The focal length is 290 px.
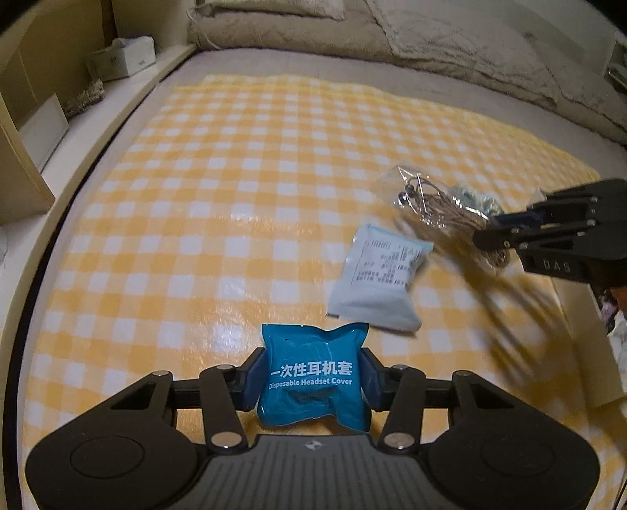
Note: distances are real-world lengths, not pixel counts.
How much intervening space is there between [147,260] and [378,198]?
23.2cm

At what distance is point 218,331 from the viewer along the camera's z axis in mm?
193

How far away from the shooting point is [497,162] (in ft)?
1.288

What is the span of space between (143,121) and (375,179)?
1.148ft

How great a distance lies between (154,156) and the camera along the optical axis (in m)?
0.287

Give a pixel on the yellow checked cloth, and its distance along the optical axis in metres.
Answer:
(234,176), 0.281 metres

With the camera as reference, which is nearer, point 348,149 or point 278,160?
point 278,160

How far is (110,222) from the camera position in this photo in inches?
8.93

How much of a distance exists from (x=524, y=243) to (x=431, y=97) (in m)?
0.527

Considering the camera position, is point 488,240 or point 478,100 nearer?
point 488,240

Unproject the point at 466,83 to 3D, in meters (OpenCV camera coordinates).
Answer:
(0.450, -0.597, 0.623)

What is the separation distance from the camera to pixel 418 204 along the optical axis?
9.49 inches

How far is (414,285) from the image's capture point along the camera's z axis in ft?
0.786

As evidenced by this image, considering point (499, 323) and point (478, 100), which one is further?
point (478, 100)

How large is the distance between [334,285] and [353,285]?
18mm

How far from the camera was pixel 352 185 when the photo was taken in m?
0.301

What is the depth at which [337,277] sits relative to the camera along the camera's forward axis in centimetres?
23.0

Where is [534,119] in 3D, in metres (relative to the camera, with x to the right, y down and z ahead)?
(0.655, -0.493, 0.572)
